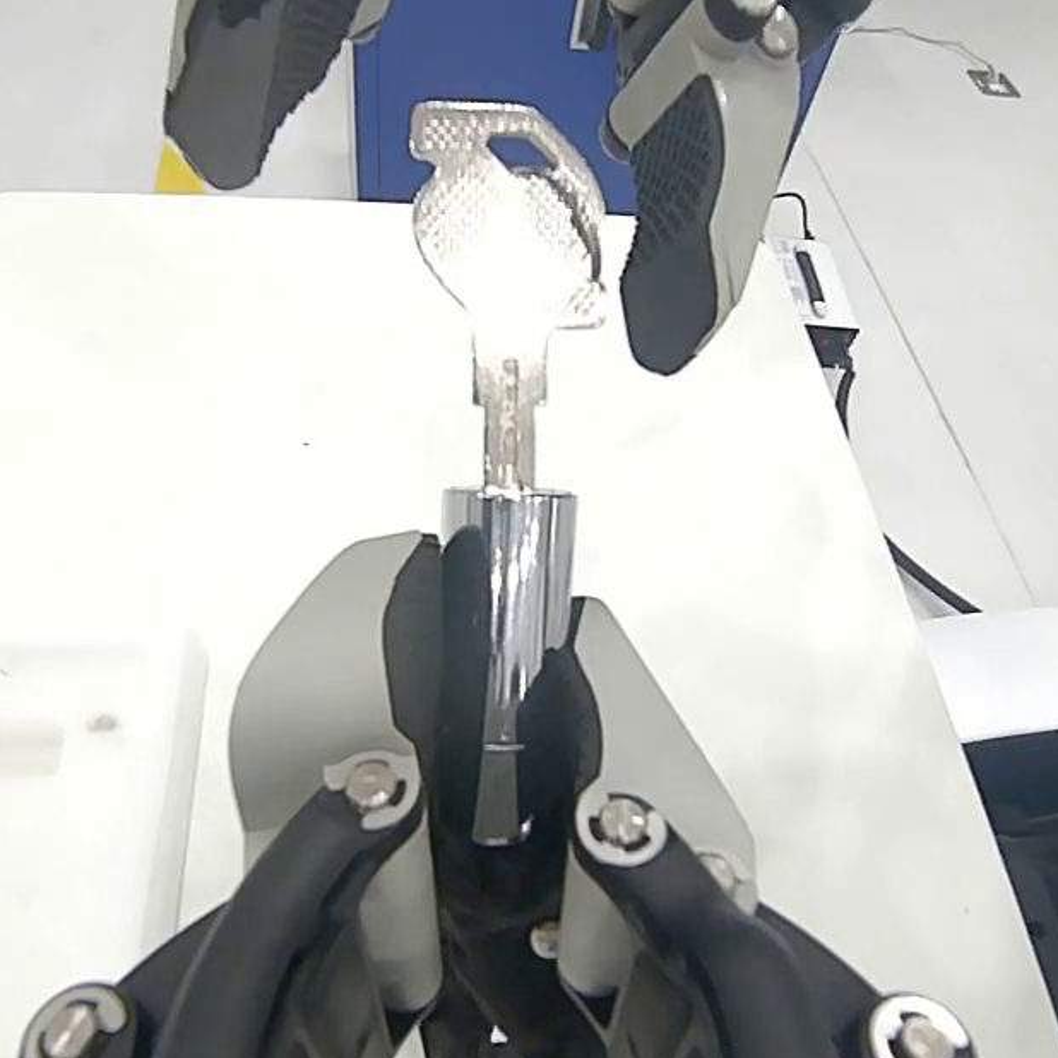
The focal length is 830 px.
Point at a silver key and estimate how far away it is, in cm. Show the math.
Pixel: (512, 240)
Edges: (504, 105), (518, 490)
Span in pixels = √((518 - 504)² + (490 - 105)²) = 385 px
True span ≈ 5.6 cm
Depth = focal length × true span / span in pixels = 830 × 5.6 / 385 = 12.1 cm
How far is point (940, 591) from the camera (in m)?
1.214
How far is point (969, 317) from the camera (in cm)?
155.2
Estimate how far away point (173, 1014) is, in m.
0.068
